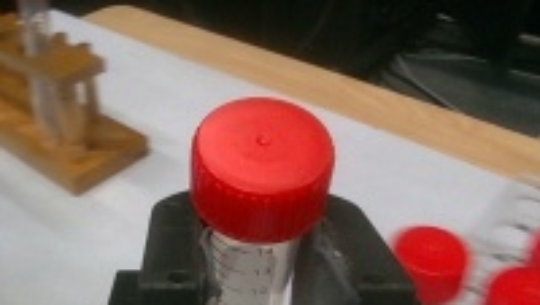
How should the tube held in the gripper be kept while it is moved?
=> Upright, with a gentle, steady grip.
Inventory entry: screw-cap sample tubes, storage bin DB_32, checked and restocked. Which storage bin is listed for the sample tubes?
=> Storage bin DB_32.
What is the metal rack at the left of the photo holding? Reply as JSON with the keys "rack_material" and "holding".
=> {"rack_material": "wood, not metal", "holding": "clear tubes"}
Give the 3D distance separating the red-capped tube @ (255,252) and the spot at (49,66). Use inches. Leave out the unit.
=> 12
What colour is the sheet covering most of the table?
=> The sheet covering most of the table is white.
